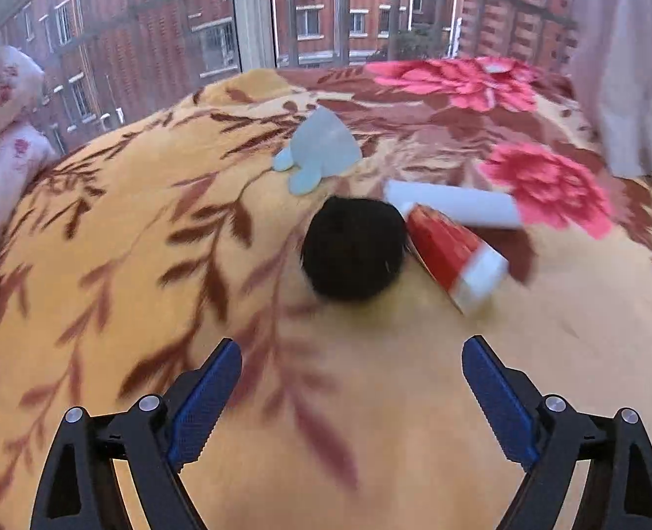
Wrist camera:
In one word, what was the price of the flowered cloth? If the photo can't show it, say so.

Unknown

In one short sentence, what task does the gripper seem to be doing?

It seems to be about to pick up one of the small items lying on the flowered cloth.

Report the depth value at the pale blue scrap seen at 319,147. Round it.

25 cm.

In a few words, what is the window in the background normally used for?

Letting in light and air

